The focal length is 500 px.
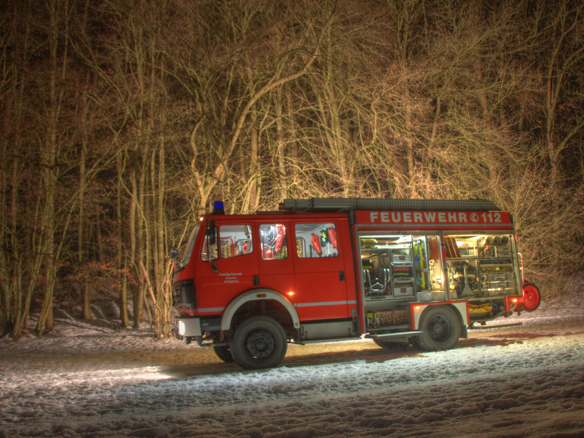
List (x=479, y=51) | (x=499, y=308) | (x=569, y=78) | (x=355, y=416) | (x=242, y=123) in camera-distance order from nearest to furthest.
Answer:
(x=355, y=416) < (x=499, y=308) < (x=242, y=123) < (x=479, y=51) < (x=569, y=78)

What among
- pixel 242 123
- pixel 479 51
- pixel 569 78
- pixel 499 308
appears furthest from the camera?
pixel 569 78

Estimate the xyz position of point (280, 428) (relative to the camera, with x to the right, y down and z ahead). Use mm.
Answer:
(-110, 2009, 4749)

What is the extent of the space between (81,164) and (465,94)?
1282cm

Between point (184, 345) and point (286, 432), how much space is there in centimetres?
942

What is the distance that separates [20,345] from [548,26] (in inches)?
889

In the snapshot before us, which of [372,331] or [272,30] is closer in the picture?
[372,331]

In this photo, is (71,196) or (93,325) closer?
(71,196)

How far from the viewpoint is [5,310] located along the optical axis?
15.8 m

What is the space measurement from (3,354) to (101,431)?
31.7 feet

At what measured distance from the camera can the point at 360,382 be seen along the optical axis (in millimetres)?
6774

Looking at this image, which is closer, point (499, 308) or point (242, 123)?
point (499, 308)

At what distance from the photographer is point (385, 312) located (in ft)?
31.8

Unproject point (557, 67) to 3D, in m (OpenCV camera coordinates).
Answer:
(11.51, -6.57, 21.31)

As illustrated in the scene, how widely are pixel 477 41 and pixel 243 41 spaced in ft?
24.3

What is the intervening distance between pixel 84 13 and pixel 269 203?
9140 mm

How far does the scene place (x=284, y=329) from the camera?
352 inches

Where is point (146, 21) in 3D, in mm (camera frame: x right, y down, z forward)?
(-4420, -6003, 15161)

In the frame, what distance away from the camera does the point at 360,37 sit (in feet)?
49.5

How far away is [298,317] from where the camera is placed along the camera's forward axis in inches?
341

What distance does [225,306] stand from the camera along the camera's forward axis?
836 centimetres

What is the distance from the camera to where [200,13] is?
1501 centimetres

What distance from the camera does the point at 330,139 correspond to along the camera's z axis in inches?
633
